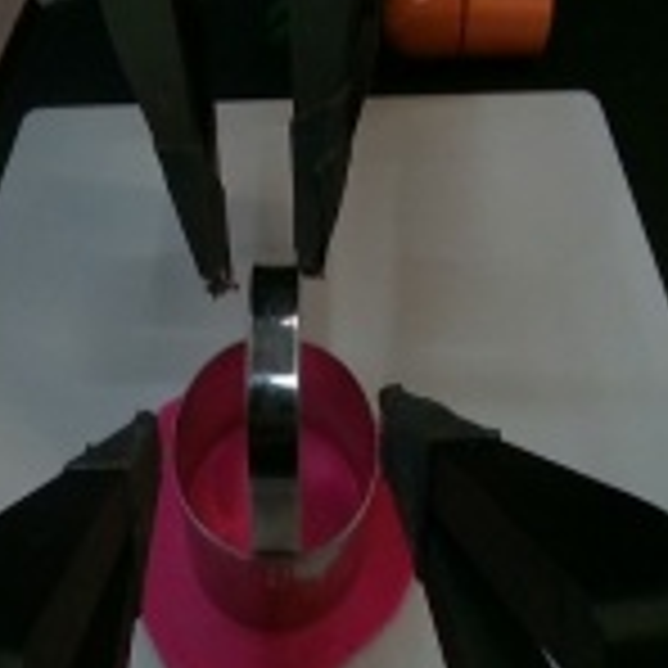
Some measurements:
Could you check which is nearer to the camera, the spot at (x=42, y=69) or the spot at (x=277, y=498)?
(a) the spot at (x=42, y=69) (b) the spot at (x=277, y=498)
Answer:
b
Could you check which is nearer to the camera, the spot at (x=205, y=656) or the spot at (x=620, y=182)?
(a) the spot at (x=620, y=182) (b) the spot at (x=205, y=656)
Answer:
b
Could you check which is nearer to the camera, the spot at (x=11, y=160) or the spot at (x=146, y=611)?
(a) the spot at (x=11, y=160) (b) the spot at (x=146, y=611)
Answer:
b
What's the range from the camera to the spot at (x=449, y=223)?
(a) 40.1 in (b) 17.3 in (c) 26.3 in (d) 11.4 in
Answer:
d
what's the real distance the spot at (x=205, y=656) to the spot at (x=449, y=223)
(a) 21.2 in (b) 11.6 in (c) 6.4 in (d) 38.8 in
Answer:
c
